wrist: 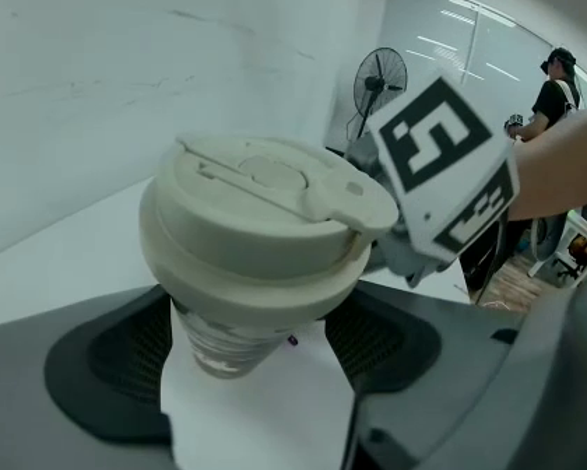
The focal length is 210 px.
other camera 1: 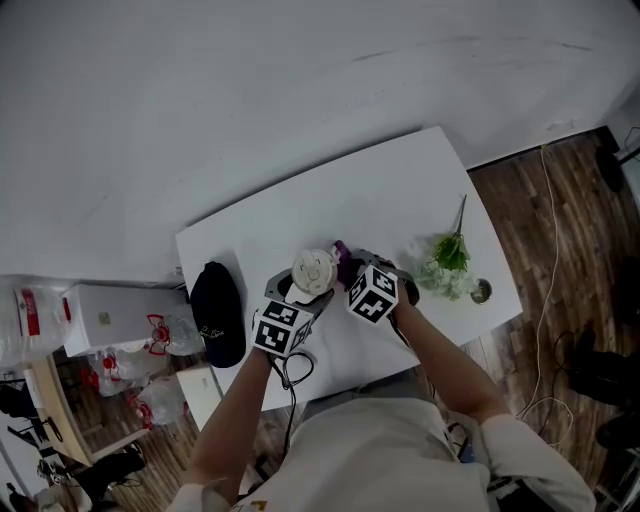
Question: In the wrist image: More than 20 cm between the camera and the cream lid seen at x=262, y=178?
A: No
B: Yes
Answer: A

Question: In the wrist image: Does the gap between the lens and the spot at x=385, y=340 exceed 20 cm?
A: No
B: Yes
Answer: A

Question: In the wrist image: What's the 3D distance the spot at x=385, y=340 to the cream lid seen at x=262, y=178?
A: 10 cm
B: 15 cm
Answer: A

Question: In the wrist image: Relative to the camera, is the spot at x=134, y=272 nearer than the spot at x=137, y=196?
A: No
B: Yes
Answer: B

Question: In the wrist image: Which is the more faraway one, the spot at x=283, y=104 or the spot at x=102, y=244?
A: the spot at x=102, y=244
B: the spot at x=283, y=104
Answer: B

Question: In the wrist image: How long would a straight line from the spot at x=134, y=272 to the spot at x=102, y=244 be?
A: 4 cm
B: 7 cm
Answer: B

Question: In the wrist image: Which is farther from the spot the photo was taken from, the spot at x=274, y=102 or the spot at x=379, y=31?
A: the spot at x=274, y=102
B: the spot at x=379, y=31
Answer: B

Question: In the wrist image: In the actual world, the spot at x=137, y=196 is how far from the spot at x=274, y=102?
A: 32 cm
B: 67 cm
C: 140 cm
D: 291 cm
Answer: B

